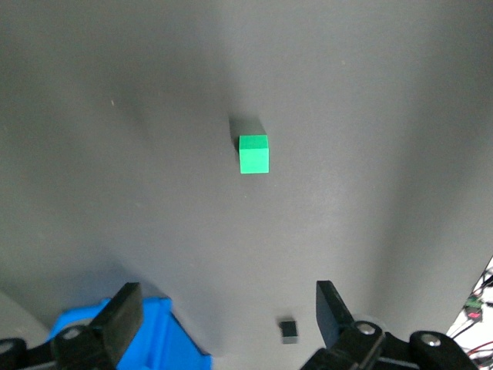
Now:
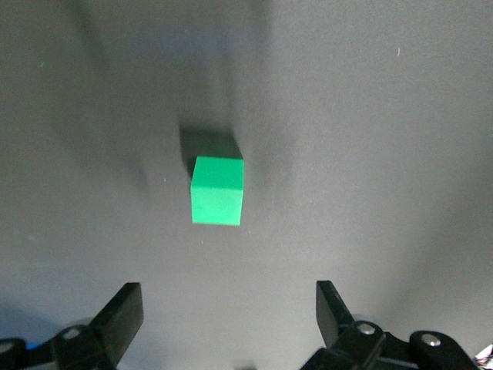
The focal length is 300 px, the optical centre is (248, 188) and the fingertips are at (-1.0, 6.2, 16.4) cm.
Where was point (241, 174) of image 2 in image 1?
[266, 142]
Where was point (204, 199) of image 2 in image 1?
[247, 156]
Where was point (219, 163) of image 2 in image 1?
[253, 138]
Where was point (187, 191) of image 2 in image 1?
[236, 157]
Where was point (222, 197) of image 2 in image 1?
[257, 154]
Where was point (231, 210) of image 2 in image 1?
[263, 162]
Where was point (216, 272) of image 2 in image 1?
[256, 220]
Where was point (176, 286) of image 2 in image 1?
[228, 235]
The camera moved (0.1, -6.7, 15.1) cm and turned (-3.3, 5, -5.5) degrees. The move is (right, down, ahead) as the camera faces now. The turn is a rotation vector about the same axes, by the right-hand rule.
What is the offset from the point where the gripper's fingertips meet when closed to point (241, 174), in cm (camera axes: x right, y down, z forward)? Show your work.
Same point in image 1: (266, 142)
Lens distortion: small
Without the rotation = (266, 142) rotated by (3.3, -5, 5.5) degrees = (245, 125)
Shift in y = 125 - 174 = -49 px
Pixels from centre = 125 - 188 = -63 px
Depth = (focal length * move down - pixels from centre * move ahead) / shift = (300 * (-6.7) - (-63) * 15.1) / (-49) = (-2010 - (-951.3)) / (-49) = -1058.7 / (-49) = 21.6 cm
Right of the camera = (x - centre x) * depth / focal length = (241 - 248) * 21.6 / 300 = -0.5 cm
Down from the camera = (y - centre y) * depth / focal length = (174 - 188) * 21.6 / 300 = -1.0 cm
Offset = (right, down, depth) - fingertips = (-0.5, -1.0, 21.6) - (-1.0, 6.2, 16.4) = (0.5, -7.2, 5.2) cm
Between the fingers? no
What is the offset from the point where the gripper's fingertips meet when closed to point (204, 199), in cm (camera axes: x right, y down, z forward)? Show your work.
Same point in image 1: (247, 156)
Lens distortion: small
Without the rotation = (247, 156) rotated by (3.3, -5, 5.5) degrees = (225, 137)
Shift in y = 137 - 199 = -62 px
Pixels from centre = 137 - 188 = -51 px
Depth = (focal length * move down - pixels from centre * move ahead) / shift = (300 * (-6.7) - (-51) * 15.1) / (-62) = (-2010 - (-770.1)) / (-62) = -1239.9 / (-62) = 20.0 cm
Right of the camera = (x - centre x) * depth / focal length = (204 - 248) * 20.0 / 300 = -2.9 cm
Down from the camera = (y - centre y) * depth / focal length = (199 - 188) * 20.0 / 300 = 0.7 cm
Offset = (right, down, depth) - fingertips = (-2.9, 0.7, 20.0) - (-1.0, 6.2, 16.4) = (-1.9, -5.5, 3.6) cm
Between the fingers? no
